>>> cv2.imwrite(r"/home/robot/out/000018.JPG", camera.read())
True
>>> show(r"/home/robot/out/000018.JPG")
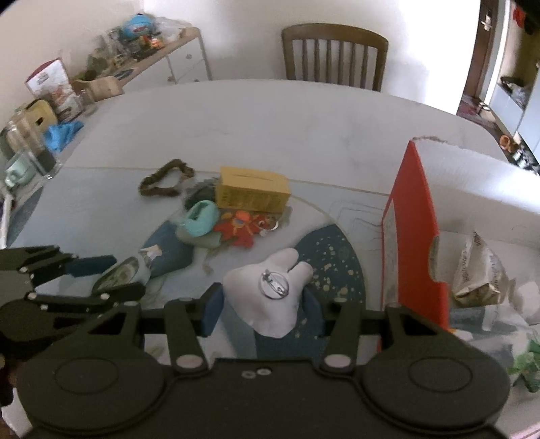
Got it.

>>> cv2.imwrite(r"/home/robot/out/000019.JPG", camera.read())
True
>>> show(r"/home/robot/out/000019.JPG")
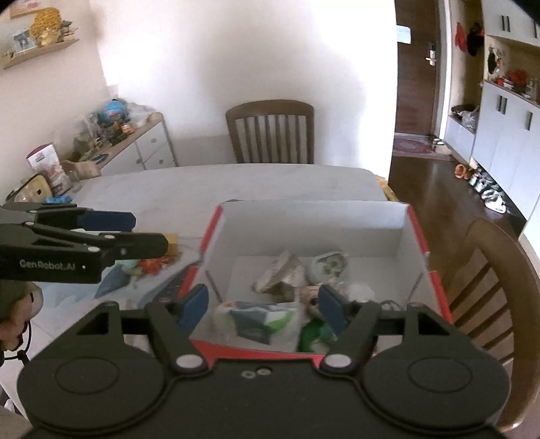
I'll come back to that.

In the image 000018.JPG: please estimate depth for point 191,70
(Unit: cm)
93.9 centimeters
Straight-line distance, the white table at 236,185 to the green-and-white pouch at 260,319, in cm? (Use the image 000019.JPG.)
40.7 centimeters
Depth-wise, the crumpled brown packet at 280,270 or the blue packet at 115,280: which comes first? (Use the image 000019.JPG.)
the crumpled brown packet
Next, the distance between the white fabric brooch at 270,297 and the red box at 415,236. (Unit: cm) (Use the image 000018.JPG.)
10.5 centimeters
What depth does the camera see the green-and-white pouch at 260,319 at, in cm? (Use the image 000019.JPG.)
26.1 centimeters
